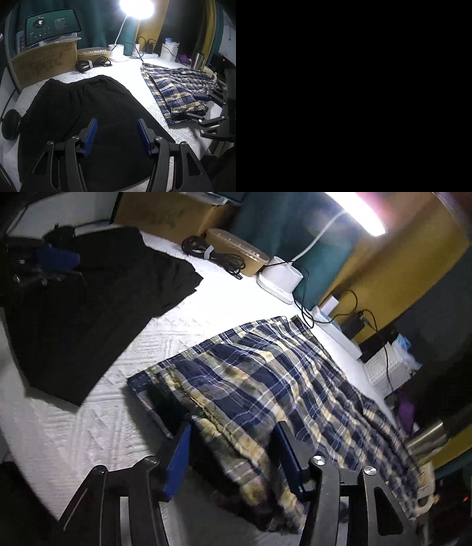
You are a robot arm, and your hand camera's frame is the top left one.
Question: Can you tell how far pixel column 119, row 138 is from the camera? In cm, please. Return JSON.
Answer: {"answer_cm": 14.7}

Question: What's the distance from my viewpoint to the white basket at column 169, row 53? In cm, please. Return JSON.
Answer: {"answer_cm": 50.3}

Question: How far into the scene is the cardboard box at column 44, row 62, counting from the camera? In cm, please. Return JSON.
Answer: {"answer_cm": 22.7}

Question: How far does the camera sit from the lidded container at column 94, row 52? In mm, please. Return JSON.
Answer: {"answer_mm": 339}

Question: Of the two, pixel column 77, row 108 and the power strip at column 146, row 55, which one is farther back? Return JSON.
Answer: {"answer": "power strip at column 146, row 55"}

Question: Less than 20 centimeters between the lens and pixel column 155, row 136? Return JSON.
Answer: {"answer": true}

